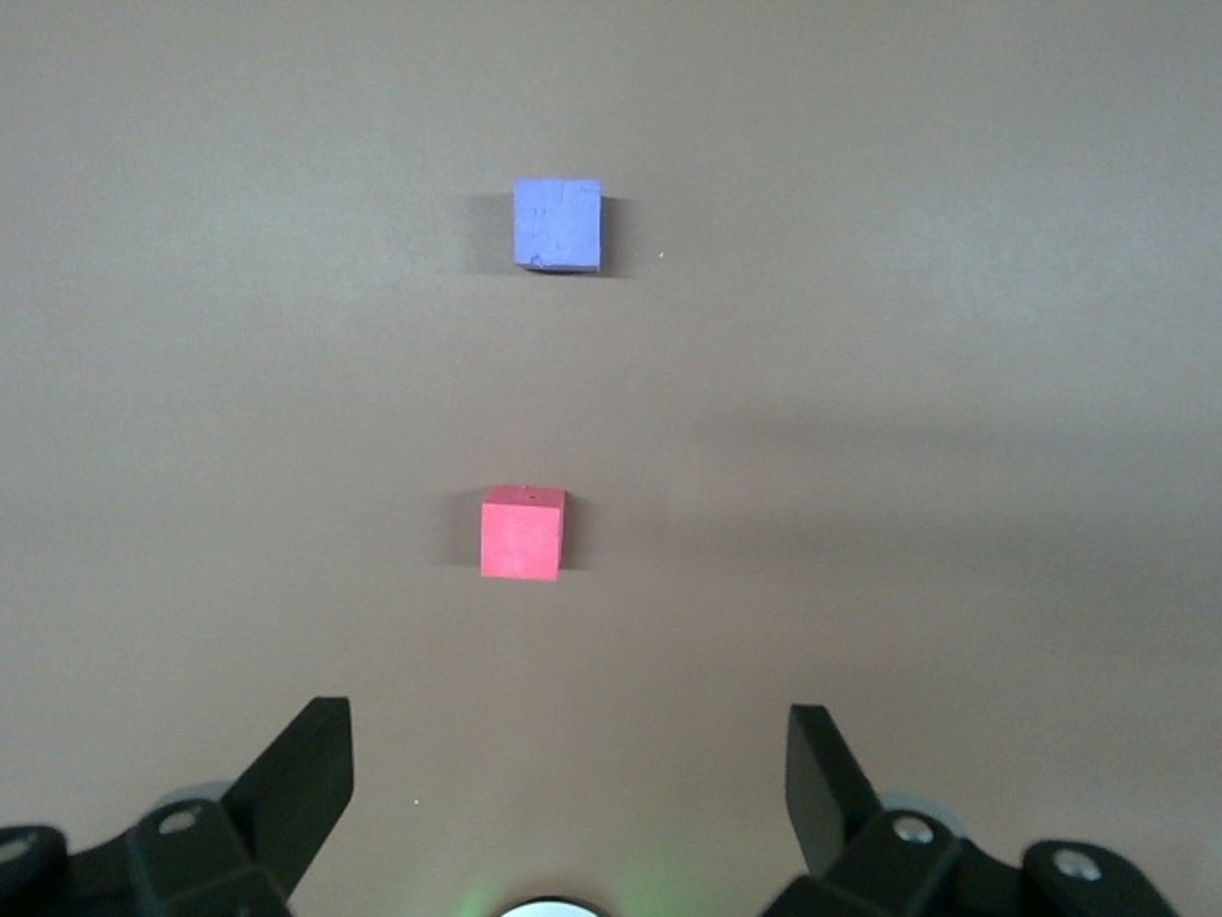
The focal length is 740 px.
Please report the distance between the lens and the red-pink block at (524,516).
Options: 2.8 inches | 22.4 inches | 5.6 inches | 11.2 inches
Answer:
22.4 inches
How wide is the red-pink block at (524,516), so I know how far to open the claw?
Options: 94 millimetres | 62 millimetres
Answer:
62 millimetres
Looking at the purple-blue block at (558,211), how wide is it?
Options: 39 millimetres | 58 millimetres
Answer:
58 millimetres
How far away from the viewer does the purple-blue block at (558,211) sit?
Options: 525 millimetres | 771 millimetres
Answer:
525 millimetres
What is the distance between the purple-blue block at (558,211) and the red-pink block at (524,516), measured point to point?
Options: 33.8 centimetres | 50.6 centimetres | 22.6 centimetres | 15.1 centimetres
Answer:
22.6 centimetres
